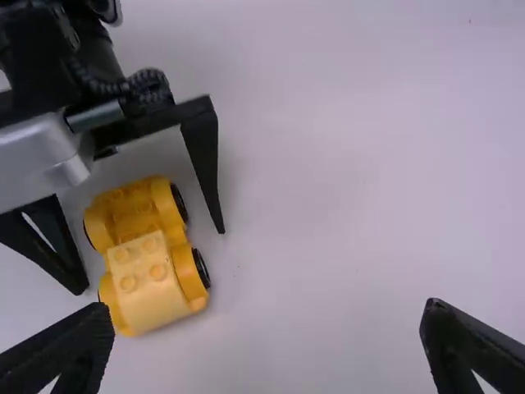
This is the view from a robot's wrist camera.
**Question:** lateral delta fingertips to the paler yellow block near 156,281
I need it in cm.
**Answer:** left: 5.9

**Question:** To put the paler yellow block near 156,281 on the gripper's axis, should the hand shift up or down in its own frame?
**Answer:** down

